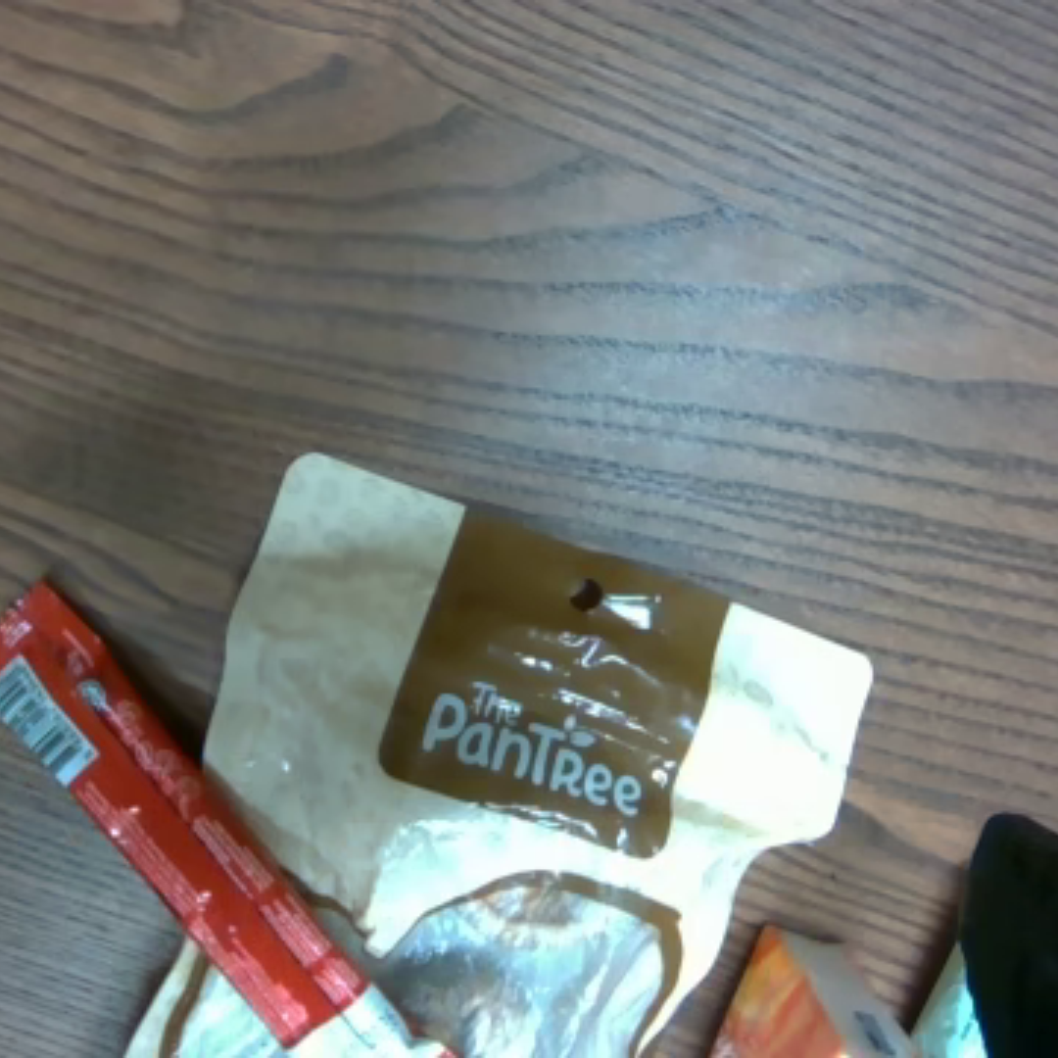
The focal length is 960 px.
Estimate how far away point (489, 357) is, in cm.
22.9
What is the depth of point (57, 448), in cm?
23.1
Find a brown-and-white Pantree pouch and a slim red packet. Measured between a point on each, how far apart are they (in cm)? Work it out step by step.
Brown-and-white Pantree pouch: pixel (521, 739), depth: about 22.0 cm
Slim red packet: pixel (45, 677), depth: about 23.2 cm
Offset in the image plane: about 11.6 cm
Depth offset = 23.2 - 22.0 = 1.2 cm
Distance = sqrt(offset in the image plane^2 + depth offset^2) = sqrt(11.6^2 + 1.2^2) = 11.7 cm
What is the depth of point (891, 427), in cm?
23.3
